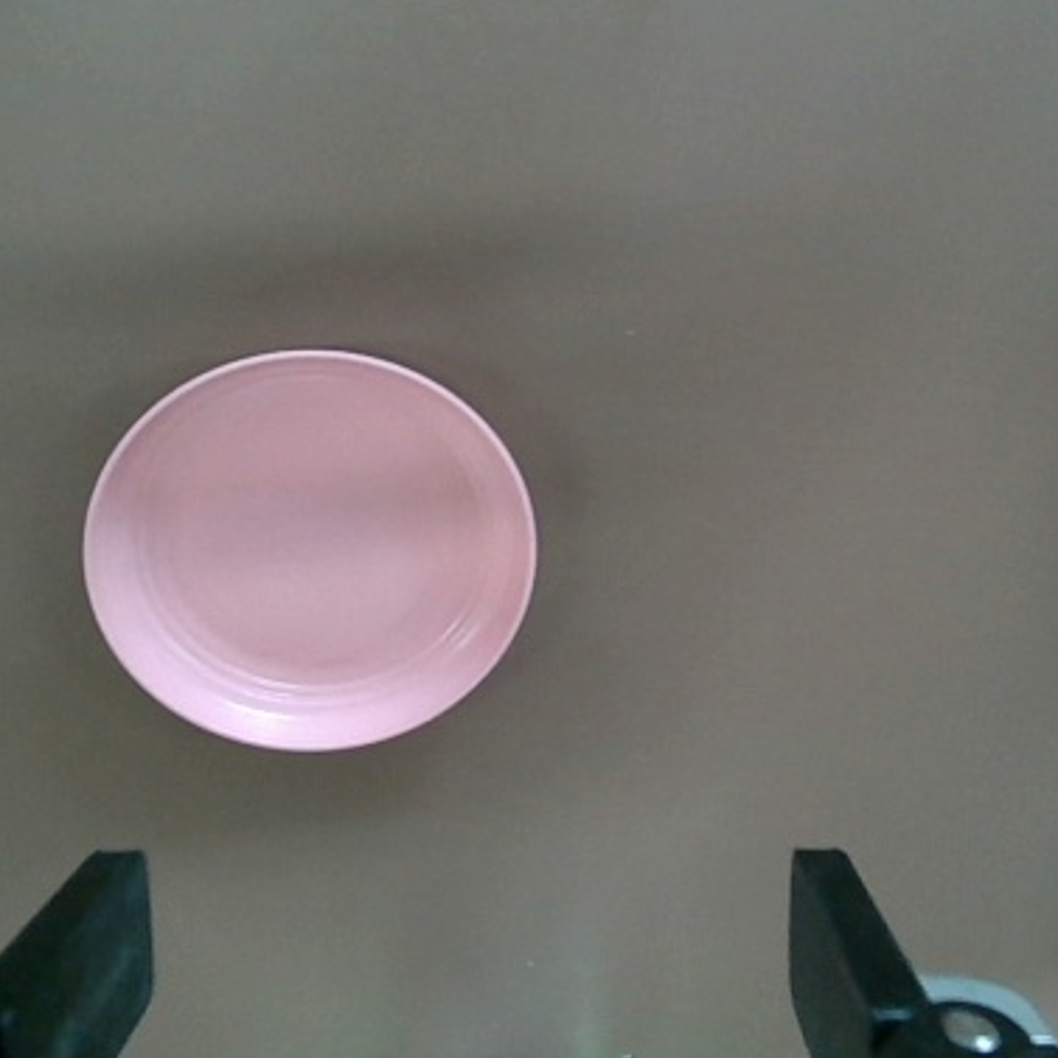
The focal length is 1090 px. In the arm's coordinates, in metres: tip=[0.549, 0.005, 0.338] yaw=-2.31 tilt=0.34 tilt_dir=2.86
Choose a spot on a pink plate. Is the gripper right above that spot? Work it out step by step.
Pink plate: pixel (310, 551)
Where the gripper would land: (393, 312)
Error right in the picture ≈ -0.046 m
Error up in the picture ≈ -0.111 m
Picture right, in the arm's axes = (cos(yaw), sin(yaw)) = (cos(-2.31), sin(-2.31)) = (-0.674, -0.739)
Picture up, in the arm's axes = (-sin(yaw), cos(yaw)) = (0.739, -0.674)
Move = error right · picture right + error up · picture up = -0.046 · (-0.674, -0.739) + (-0.111) · (0.739, -0.674) = (-0.051, 0.109) m
Target = tip + move = (0.549, 0.005) + (-0.051, 0.109) = (0.498, 0.114) m
Length of the move = √((-0.051)² + 0.109²) = 0.120 m
Lined up (within 0.02 m)? 0.120 ≥ 0.02, so no
